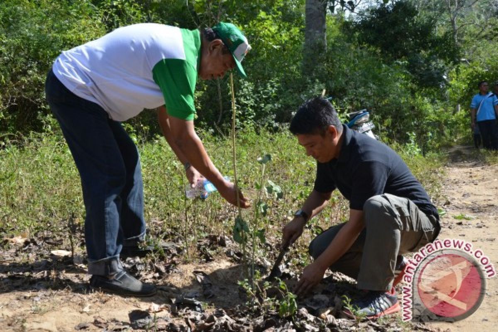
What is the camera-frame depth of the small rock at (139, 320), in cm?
300.6
